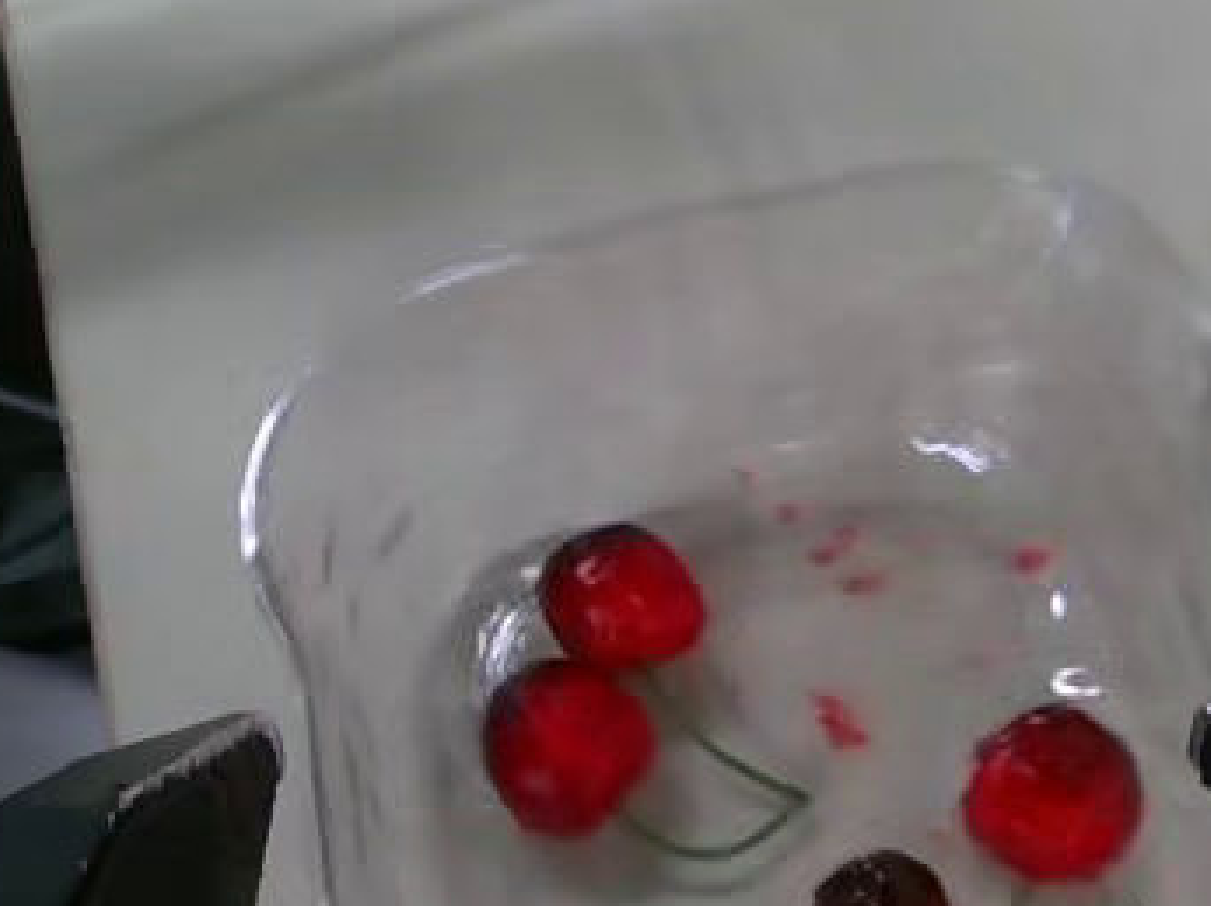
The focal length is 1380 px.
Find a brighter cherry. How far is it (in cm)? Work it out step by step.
Location: (1051, 799)
Endpoints: (993, 735), (1116, 859)
Size in the image = √((1116 − 993)² + (859 − 735)²) = 175 px
Actual size ≈ 2.8 cm
Distance = focal length × actual size / size in the image = 1380 × 2.8 / 175 = 22.1 cm
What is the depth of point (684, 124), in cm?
31.0
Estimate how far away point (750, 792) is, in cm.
25.6
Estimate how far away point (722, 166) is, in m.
0.305
